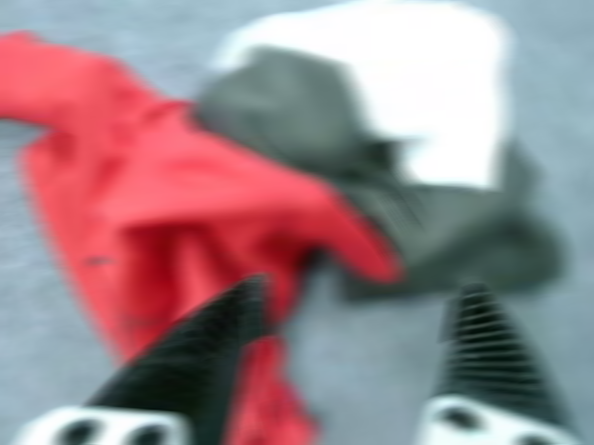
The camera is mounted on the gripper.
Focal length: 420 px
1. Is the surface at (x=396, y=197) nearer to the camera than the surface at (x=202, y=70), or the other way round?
The surface at (x=396, y=197)
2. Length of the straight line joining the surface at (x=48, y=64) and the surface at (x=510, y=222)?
29.9 cm
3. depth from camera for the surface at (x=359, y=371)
25.8 cm
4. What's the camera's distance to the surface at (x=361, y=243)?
22.8 cm
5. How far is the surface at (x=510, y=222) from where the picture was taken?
24.9 cm
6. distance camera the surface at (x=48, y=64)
26.6 cm
